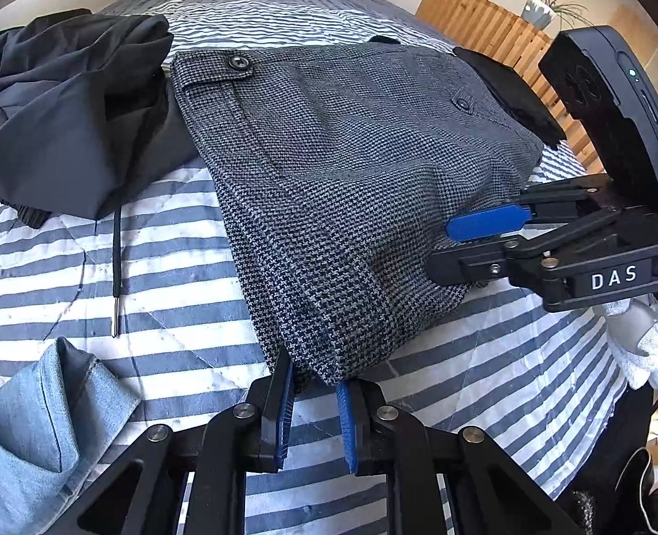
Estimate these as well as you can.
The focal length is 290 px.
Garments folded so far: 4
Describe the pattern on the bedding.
The bedding has grey-blue and white stripes.
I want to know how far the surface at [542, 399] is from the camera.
147 millimeters.
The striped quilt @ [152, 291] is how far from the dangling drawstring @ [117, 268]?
26 millimeters.
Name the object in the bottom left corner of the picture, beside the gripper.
It is a piece of folded light blue denim clothing.
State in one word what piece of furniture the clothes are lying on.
Bed
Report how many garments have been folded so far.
So far, 4 garments have been folded.
